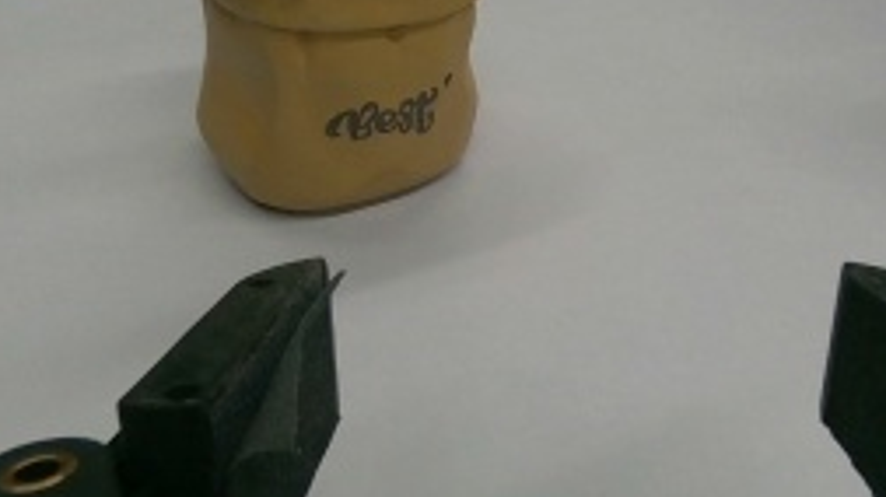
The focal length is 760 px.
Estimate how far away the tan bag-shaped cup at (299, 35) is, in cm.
20.8
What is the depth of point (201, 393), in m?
0.07
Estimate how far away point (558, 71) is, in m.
0.31
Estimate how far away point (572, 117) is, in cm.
28.8
